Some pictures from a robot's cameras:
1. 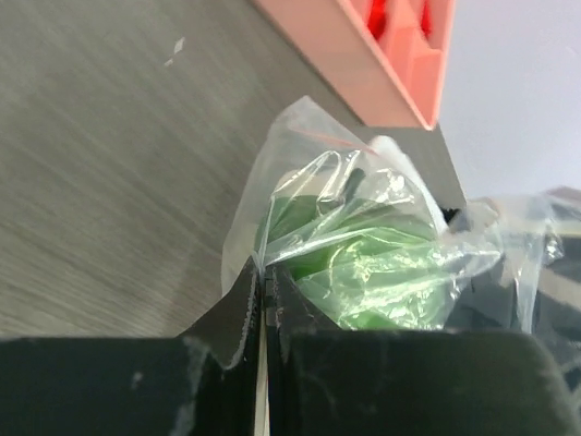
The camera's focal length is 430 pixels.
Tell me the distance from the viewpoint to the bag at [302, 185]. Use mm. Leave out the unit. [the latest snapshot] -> 177
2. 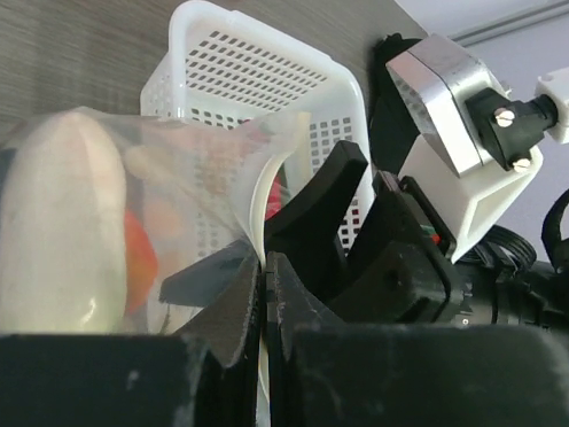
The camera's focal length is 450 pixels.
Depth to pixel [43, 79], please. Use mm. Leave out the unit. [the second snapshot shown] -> 342
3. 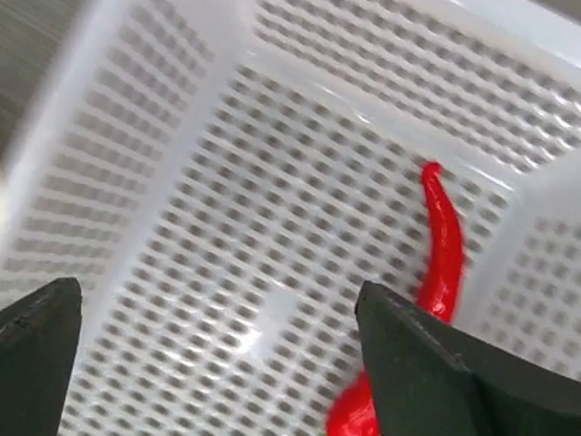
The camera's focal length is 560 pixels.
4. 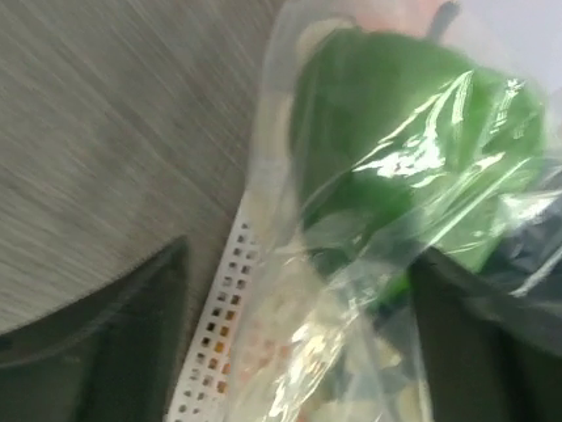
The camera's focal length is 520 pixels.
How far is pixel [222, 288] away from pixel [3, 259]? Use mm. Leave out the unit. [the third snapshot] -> 130
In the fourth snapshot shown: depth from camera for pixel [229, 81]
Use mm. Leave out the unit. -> 362
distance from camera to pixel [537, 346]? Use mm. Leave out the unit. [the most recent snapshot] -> 68
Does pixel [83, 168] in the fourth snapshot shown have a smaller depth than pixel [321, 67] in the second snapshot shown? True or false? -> True
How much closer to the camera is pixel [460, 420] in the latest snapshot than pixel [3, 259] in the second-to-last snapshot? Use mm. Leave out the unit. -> 129
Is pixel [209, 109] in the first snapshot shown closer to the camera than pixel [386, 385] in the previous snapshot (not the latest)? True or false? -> False
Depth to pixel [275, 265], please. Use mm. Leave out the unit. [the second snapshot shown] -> 121
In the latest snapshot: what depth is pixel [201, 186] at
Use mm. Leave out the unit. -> 354
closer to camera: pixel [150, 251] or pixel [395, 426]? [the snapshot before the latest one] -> pixel [395, 426]
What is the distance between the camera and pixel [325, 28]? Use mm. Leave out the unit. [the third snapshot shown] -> 275
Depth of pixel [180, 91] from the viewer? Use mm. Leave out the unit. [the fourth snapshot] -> 322
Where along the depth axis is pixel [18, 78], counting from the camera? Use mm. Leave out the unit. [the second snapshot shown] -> 328
